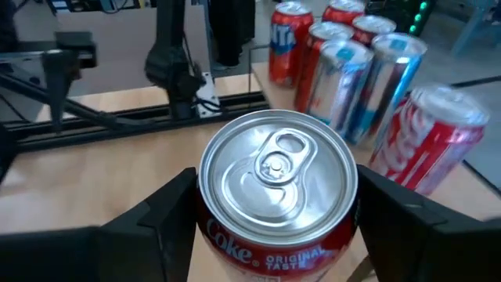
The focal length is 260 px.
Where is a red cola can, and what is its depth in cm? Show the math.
Location: (371, 26)
Edge pixels: (355, 31), (395, 29)
Size in pixels = √((395 - 355)² + (31 - 29)²) = 40 px
Physical size ≈ 5.3 cm
Depth = focal length · physical size / size in pixels = 260 · 5.3 / 40 = 34.5 cm
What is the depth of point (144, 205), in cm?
7.2
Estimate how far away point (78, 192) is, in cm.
46.0
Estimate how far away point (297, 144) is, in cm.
9.9
